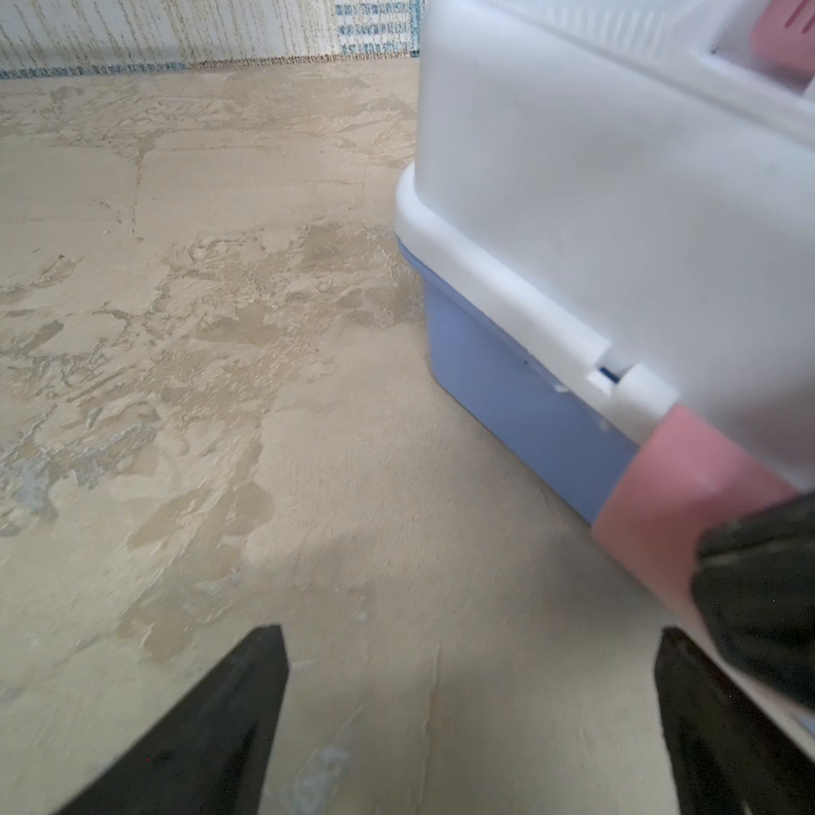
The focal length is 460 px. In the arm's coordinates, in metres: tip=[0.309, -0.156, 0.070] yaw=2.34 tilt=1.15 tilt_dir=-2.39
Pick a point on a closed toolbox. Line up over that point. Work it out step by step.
Closed toolbox: at (686, 211)
Where the gripper would land: (455, 700)
Offset right in the picture ≈ 0.037 m
Offset up in the picture ≈ 0.054 m
Picture right, in the arm's axes = (cos(yaw), sin(yaw)) = (cos(2.34), sin(2.34)) = (-0.696, 0.718)
Picture up, in the arm's axes = (-sin(yaw), cos(yaw)) = (-0.718, -0.696)
Move = offset right · picture right + offset up · picture up = 0.037 · (-0.696, 0.718) + 0.054 · (-0.718, -0.696) = (-0.065, -0.011) m
Goal = tip + move = (0.309, -0.156) + (-0.065, -0.011) = (0.244, -0.167) m
Distance to move = √((-0.065)² + (-0.011)²) = 0.066 m
Already lined up (within 0.02 m)? 0.066 ≥ 0.02, so no
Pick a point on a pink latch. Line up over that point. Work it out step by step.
Pink latch: at (672, 494)
Where the gripper would land: (455, 700)
Offset right in the picture ≈ 0.034 m
Offset up in the picture ≈ 0.016 m
Picture right, in the arm's axes = (cos(yaw), sin(yaw)) = (cos(2.34), sin(2.34)) = (-0.696, 0.718)
Picture up, in the arm's axes = (-sin(yaw), cos(yaw)) = (-0.718, -0.696)
Move = offset right · picture right + offset up · picture up = 0.034 · (-0.696, 0.718) + 0.016 · (-0.718, -0.696) = (-0.035, 0.013) m
Goal = tip + move = (0.309, -0.156) + (-0.035, 0.013) = (0.274, -0.143) m
Distance to move = √((-0.035)² + 0.013²) = 0.037 m
Already lined up (within 0.02 m)? 0.037 ≥ 0.02, so no
